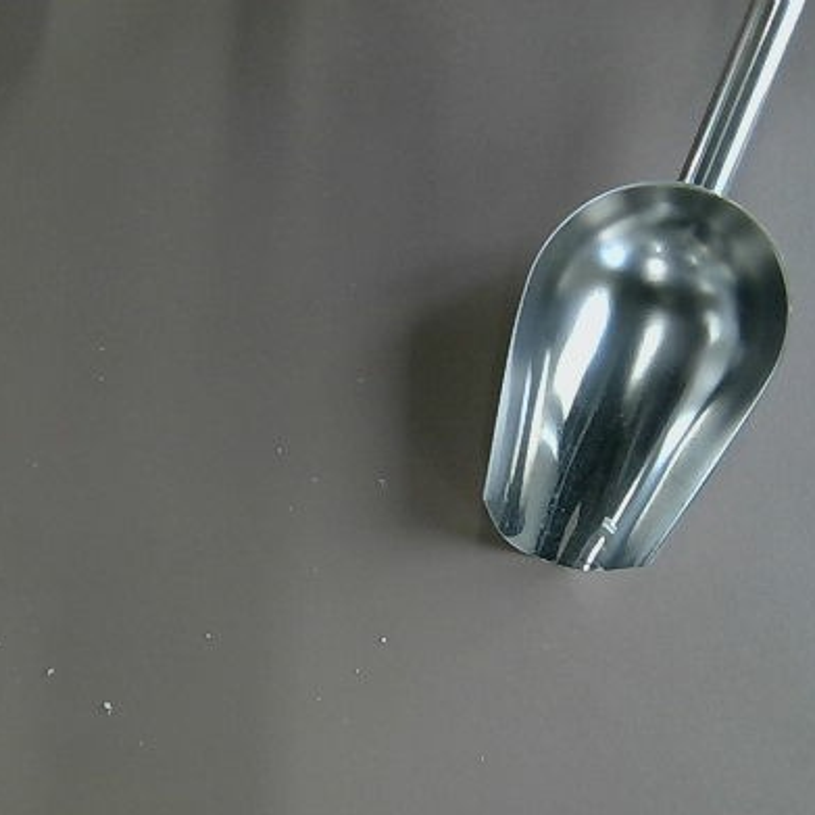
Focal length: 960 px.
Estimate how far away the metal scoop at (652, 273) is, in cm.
34.6
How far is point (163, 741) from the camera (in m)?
0.39
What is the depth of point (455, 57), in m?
0.39
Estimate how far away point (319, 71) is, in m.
0.39
